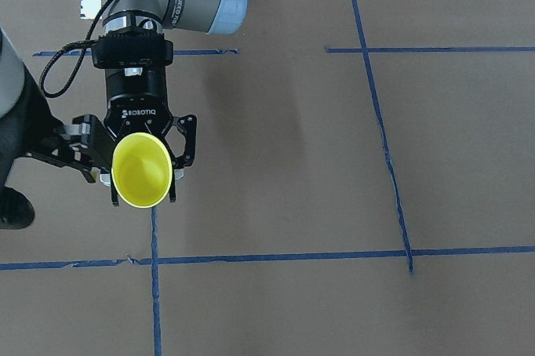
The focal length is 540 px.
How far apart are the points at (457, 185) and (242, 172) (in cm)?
36.5
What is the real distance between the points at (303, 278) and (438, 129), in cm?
38.3
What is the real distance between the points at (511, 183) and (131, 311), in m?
0.67
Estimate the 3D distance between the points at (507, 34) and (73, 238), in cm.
91.3
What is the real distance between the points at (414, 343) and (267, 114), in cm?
43.9
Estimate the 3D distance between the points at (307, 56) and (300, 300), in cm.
46.5
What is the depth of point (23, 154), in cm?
41.4
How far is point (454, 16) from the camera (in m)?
1.06
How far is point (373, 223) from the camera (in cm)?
87.9
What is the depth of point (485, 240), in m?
0.88
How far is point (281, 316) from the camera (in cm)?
80.8
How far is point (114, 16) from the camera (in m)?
0.65
